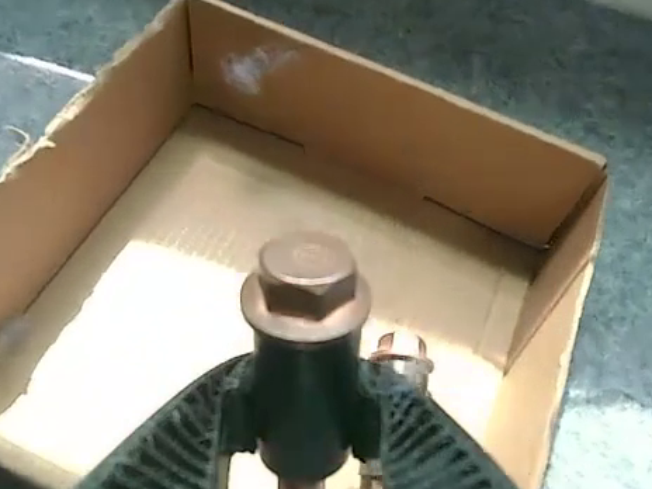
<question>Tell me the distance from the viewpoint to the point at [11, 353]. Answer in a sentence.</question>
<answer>The point at [11, 353] appears at a camera distance of 19.8 cm.</answer>
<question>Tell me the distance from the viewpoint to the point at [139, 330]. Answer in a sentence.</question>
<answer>The point at [139, 330] appears at a camera distance of 20.6 cm.</answer>
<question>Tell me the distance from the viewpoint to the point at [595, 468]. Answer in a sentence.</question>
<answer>The point at [595, 468] appears at a camera distance of 19.9 cm.</answer>
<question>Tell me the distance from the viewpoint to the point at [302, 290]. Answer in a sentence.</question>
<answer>The point at [302, 290] appears at a camera distance of 9.7 cm.</answer>
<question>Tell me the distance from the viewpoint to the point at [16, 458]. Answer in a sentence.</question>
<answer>The point at [16, 458] appears at a camera distance of 13.5 cm.</answer>
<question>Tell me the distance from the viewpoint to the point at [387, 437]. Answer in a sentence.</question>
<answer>The point at [387, 437] appears at a camera distance of 10.0 cm.</answer>
